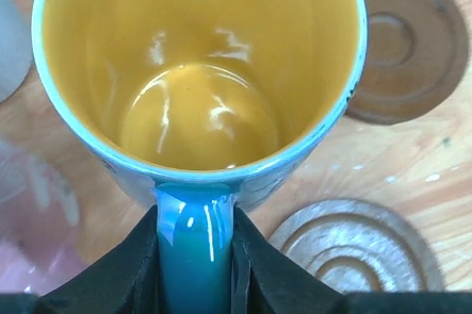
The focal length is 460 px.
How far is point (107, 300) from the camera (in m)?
0.073
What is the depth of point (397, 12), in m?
0.301
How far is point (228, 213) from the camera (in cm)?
11.7
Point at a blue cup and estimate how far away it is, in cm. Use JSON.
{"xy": [199, 17], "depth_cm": 15.9}
